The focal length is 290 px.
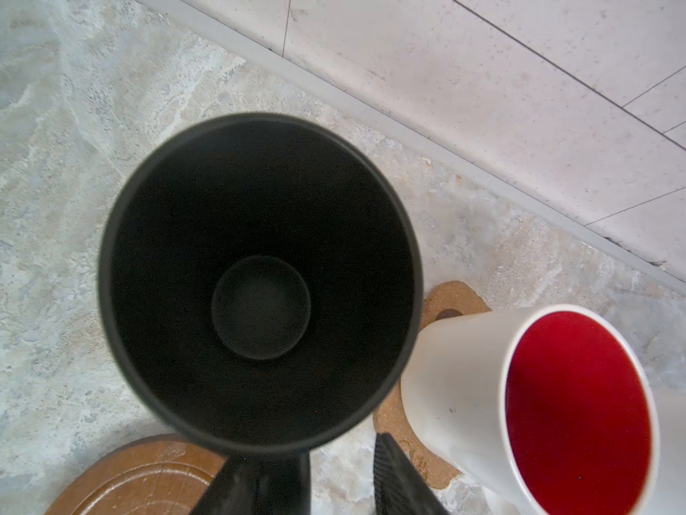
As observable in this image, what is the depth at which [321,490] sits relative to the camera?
0.544 ft

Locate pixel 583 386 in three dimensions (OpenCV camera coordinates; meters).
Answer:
(0.123, 0.062, 0.156)

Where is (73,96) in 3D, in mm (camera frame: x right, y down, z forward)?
(-171, -95, 173)

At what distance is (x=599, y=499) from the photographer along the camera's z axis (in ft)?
0.422

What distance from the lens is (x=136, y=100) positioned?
0.608 ft

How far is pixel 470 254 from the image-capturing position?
24.1cm

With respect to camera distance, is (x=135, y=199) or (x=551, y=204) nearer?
(x=135, y=199)

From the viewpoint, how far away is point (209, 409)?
0.078m

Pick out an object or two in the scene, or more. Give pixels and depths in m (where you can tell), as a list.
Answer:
- black cup [260, 276]
- paw coaster [455, 294]: 0.220 m

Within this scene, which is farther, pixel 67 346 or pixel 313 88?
pixel 313 88

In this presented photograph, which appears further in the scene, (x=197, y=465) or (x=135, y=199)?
(x=197, y=465)

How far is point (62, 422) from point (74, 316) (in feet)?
0.167

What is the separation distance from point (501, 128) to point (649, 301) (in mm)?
209

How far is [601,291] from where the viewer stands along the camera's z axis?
276mm

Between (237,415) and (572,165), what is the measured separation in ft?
1.035

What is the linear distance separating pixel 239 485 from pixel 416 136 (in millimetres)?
261

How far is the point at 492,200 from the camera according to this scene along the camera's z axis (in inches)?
10.30

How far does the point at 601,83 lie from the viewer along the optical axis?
0.698 ft
